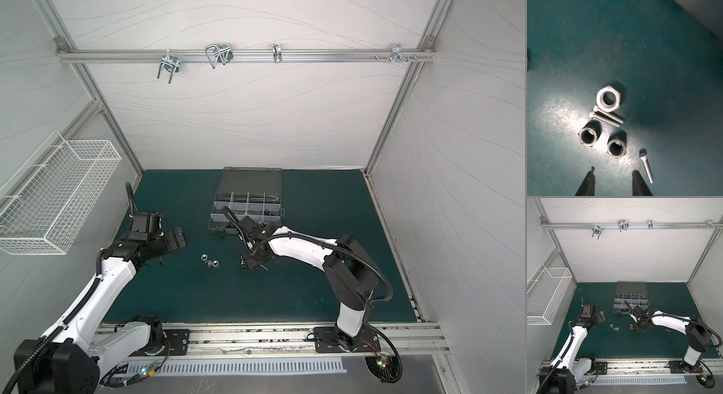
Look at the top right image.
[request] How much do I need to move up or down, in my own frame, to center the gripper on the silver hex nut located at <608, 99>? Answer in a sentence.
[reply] Seen from the wrist camera, the silver hex nut located at <608, 99> sits off the gripper axis vertically, at 33 mm up.
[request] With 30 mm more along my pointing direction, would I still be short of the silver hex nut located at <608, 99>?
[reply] Yes.
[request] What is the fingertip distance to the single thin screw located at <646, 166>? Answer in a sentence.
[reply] The single thin screw located at <646, 166> sits 65 mm from the gripper's fingertips.
